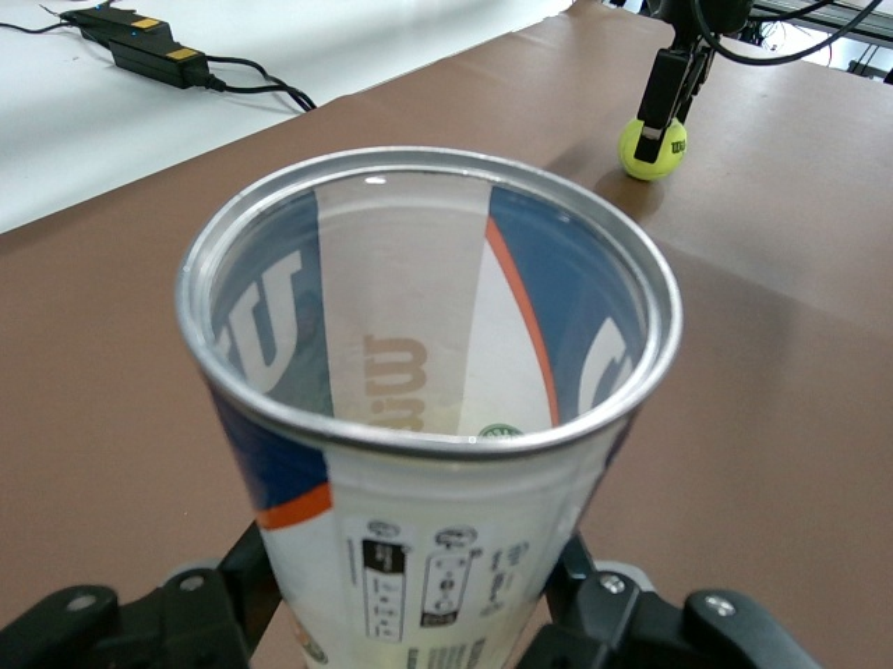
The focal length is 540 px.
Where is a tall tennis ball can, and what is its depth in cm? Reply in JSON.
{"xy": [433, 333], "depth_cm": 15.6}
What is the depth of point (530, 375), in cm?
14.9
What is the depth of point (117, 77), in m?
0.625
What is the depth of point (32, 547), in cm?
24.6
